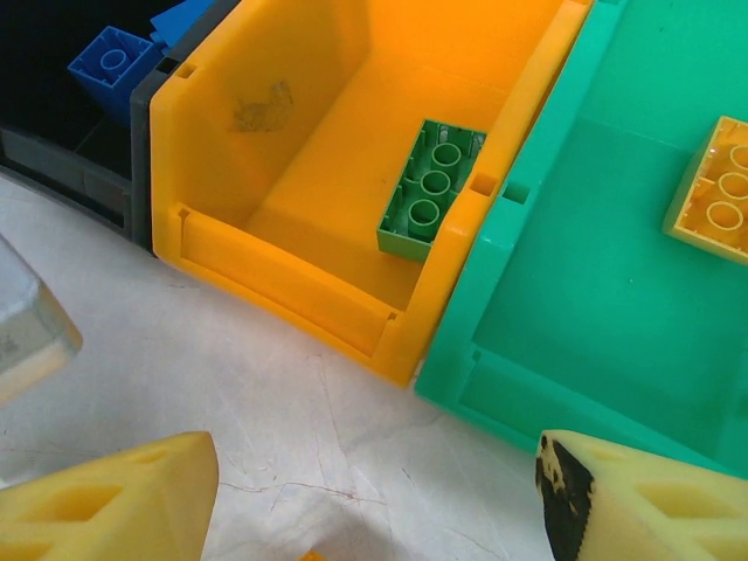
the orange container at pixel (286,286) forward offset from the fingertips along the gripper's pointing direction - 3 inches.
the orange container at pixel (286,286) left/right of gripper - Left.
